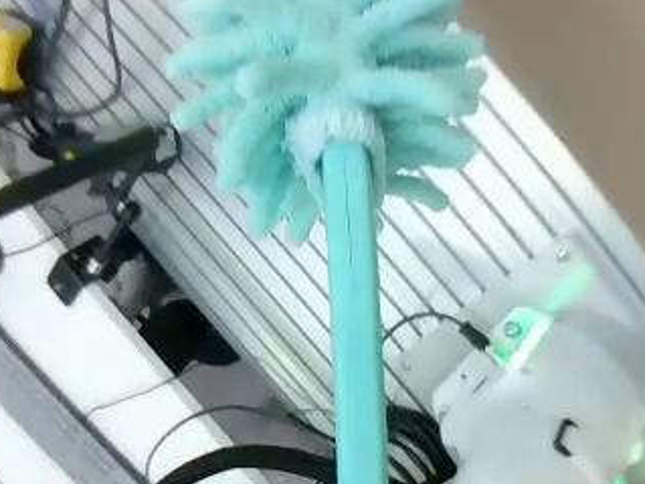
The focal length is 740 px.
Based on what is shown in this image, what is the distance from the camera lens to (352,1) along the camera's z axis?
15.2 cm

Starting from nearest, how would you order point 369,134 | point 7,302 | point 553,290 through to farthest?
point 369,134
point 553,290
point 7,302

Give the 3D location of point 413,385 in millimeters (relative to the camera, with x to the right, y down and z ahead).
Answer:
(96, 148, 757)

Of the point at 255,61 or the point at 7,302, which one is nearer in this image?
the point at 255,61

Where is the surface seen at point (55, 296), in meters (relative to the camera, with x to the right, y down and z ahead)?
(-0.314, 0.058, 0.830)

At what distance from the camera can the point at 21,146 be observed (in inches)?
33.51

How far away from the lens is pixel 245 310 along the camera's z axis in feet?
2.645

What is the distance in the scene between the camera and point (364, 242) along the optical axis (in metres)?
0.140

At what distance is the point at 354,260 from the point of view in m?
0.139

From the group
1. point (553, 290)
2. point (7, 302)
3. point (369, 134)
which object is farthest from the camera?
point (7, 302)

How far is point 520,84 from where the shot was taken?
1.497ft

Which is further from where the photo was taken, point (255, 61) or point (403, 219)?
point (403, 219)

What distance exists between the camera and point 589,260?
1.992 ft

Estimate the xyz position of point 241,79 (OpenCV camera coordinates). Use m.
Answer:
(-0.016, -0.033, 0.148)

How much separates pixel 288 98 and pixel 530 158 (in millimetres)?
486

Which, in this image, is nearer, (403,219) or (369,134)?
(369,134)

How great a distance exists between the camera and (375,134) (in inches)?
5.71

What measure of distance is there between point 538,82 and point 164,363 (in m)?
0.562

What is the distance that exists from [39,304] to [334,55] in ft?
2.653

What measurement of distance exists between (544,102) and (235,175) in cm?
34.4

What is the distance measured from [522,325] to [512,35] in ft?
0.968

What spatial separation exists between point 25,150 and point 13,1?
0.184m

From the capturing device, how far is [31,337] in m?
0.913
